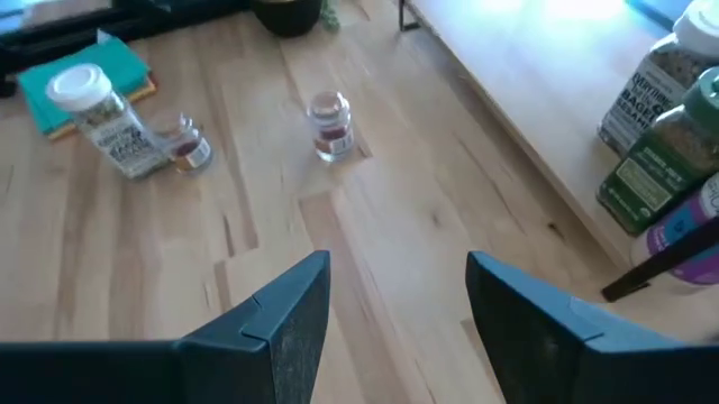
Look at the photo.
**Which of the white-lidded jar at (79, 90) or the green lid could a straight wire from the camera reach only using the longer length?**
The white-lidded jar

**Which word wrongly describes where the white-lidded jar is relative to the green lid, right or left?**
Right

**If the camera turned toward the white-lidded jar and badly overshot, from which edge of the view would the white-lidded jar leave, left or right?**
Right

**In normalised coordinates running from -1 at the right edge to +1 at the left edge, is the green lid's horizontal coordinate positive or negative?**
Negative

